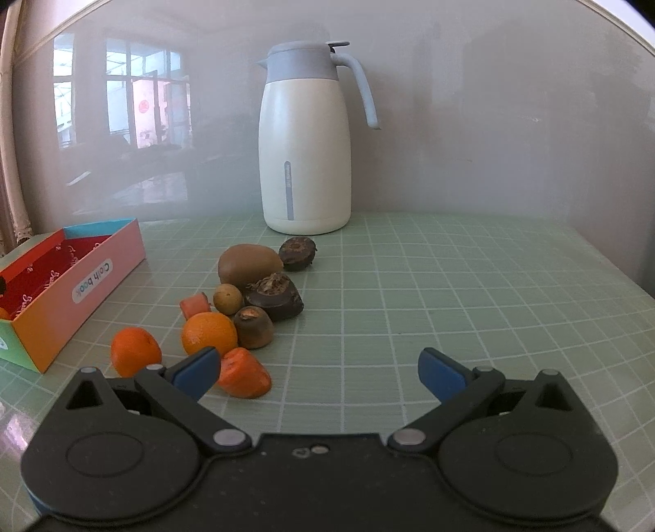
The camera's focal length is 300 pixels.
Input: What distance is there between the table located at (450, 295) and the spot at pixel (263, 170), in inches? No need to be exact.
Output: 11 inches
Input: What is the distance between the camera and the spot at pixel (531, 449), in inches? No need to be exact.
Output: 2 inches
Input: distance from camera to the table located at (450, 295), in inches? No need to be exact.
Output: 11 inches
Input: I'm checking: the spot at pixel (263, 170) further than 10 inches from the camera? Answer yes or no.
Output: yes
Input: camera to the spot at pixel (344, 50) distance pls
[inches] No need to be exact.
Output: 15 inches
